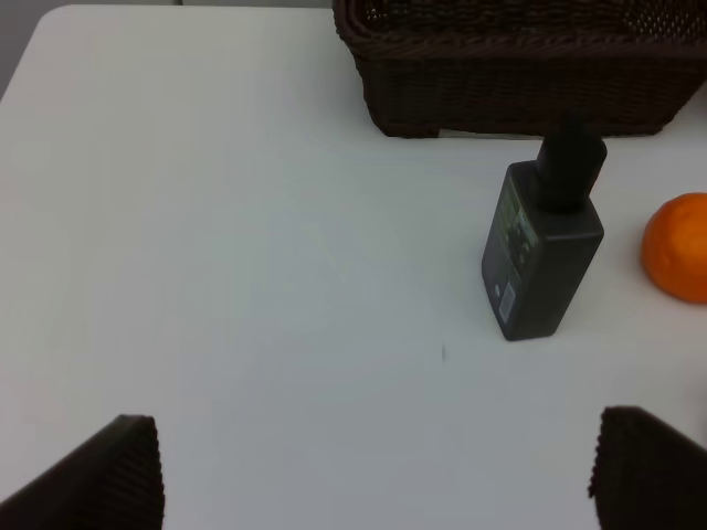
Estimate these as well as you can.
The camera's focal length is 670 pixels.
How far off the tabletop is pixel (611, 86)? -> 7 cm
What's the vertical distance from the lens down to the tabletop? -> 37 cm
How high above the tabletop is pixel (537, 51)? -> 11 cm
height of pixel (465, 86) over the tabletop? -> 7 cm
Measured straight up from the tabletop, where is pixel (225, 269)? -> 0 cm
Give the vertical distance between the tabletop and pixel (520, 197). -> 10 cm
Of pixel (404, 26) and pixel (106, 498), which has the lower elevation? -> pixel (404, 26)
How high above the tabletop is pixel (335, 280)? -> 0 cm
